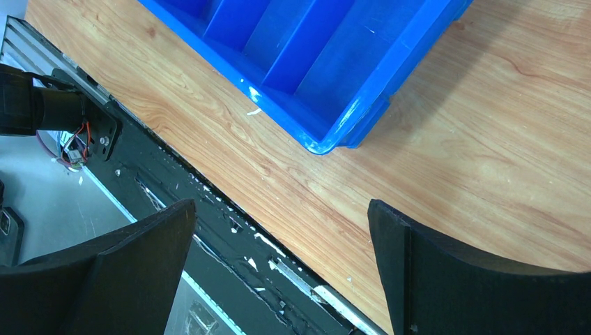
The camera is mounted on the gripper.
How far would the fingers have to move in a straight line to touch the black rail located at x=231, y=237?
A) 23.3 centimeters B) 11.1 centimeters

A

